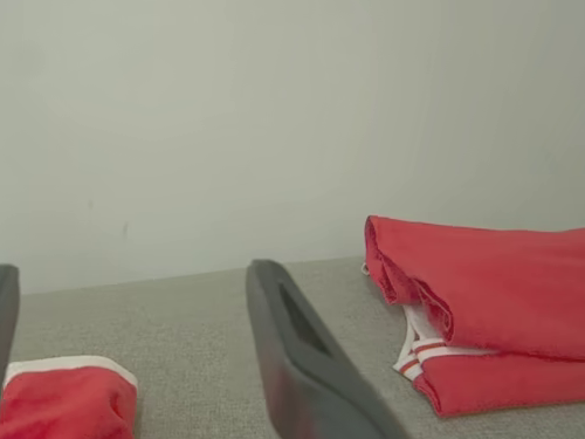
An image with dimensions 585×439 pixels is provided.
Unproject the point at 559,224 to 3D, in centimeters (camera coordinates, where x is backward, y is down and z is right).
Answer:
(-70.9, 0.8, 28.4)

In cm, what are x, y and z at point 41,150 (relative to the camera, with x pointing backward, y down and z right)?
(-60.9, -8.1, -28.1)

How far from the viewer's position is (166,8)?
0.586 m

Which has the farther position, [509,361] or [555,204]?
[555,204]

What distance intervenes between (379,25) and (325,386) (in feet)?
1.919

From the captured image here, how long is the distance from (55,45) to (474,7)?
0.421 m

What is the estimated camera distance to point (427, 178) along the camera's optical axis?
0.676m

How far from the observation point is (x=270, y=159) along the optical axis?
0.647 metres

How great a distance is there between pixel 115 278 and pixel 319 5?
0.371 meters

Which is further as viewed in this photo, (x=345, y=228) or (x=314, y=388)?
(x=345, y=228)

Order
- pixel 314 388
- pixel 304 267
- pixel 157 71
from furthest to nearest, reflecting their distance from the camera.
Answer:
pixel 157 71 > pixel 304 267 > pixel 314 388

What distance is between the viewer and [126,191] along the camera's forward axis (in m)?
0.636

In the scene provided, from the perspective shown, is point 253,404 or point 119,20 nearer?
point 253,404

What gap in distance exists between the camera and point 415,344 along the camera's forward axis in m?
0.336

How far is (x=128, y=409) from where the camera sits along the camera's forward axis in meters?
0.273

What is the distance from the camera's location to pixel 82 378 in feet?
0.848

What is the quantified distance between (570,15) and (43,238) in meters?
0.596

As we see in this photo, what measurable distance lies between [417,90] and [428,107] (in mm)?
21

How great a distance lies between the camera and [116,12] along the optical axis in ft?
1.903

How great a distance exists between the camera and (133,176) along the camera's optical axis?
24.88 inches

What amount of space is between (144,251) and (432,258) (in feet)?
1.187

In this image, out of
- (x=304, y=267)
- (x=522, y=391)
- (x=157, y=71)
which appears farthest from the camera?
(x=157, y=71)

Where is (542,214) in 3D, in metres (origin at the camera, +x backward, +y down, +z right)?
(-0.704, -0.002, 0.264)
